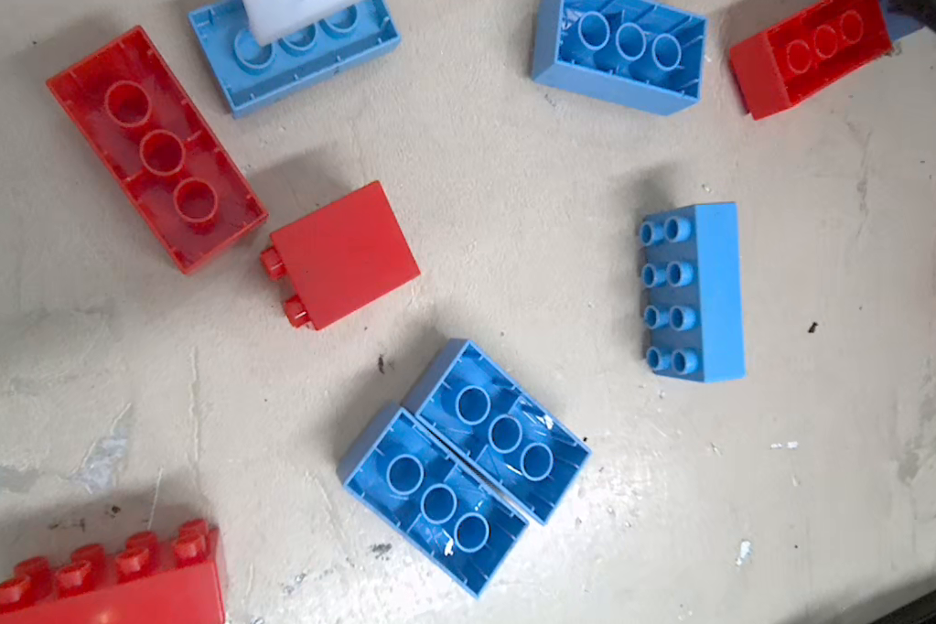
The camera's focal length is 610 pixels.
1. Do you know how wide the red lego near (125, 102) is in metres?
0.032 m.
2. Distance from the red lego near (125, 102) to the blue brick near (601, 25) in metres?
0.168 m.
